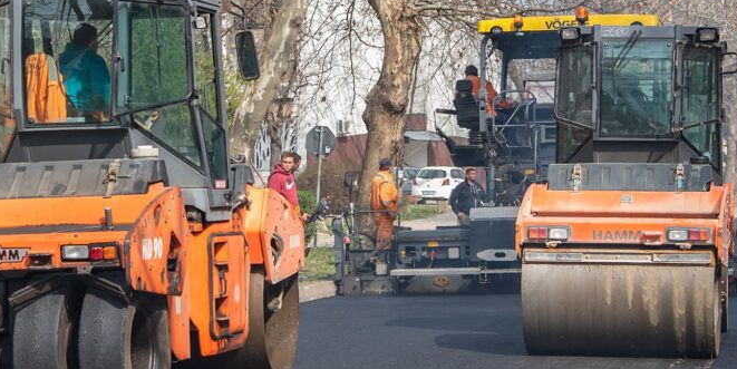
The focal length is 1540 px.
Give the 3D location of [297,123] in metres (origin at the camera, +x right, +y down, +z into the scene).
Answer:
(-2.06, -1.77, 44.53)

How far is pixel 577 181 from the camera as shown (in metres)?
13.1

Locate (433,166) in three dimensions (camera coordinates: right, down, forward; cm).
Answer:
(263, -73, 6289)

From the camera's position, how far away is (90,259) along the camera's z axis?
28.0ft

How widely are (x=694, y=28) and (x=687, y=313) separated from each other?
365cm

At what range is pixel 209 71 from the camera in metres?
10.6

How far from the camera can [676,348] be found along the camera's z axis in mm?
12355

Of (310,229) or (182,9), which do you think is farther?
(310,229)

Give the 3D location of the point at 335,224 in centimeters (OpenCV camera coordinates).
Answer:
(-42, 51, 1946)

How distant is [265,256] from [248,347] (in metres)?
0.67

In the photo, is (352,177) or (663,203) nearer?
(663,203)

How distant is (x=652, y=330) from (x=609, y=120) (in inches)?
111

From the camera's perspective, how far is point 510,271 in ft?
54.7

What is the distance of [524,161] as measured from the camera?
18.6m

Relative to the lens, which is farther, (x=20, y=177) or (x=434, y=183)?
(x=434, y=183)

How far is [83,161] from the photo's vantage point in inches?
368

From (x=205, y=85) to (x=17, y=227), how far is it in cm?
226

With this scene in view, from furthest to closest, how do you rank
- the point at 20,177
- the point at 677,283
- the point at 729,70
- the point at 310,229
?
the point at 310,229, the point at 729,70, the point at 677,283, the point at 20,177

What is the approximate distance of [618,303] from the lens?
12251mm

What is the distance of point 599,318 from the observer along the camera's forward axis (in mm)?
12342

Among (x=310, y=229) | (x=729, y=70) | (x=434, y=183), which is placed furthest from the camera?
(x=434, y=183)

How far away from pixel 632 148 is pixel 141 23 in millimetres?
5979

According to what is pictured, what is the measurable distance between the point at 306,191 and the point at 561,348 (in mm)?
28010
